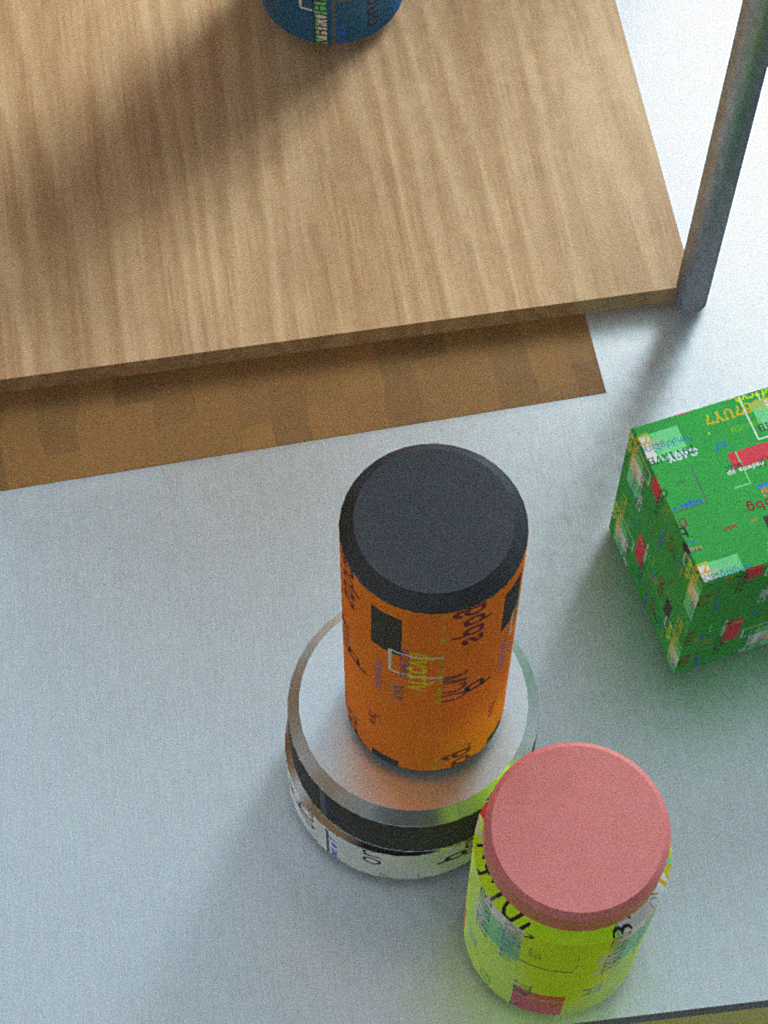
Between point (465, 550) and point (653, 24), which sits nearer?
point (465, 550)

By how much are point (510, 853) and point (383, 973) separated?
120 millimetres

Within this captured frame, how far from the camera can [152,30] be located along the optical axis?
2.945ft

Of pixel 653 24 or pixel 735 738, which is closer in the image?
pixel 735 738

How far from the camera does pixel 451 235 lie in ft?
2.785

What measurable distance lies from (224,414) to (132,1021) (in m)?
0.242

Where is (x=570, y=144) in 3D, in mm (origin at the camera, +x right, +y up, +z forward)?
(79, 155, 870)

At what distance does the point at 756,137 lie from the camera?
88.5 cm

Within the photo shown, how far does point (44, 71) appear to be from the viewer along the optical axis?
2.911 ft

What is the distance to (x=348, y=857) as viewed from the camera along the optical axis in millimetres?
724

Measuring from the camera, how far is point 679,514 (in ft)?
2.339

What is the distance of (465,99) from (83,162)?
0.540ft

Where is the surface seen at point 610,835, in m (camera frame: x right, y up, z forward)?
(0.069, -0.098, 0.624)

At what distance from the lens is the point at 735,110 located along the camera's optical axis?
2.385 ft

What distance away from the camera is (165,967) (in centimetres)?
72.0

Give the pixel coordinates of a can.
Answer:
(429, 602)

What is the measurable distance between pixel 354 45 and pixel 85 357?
0.626 feet
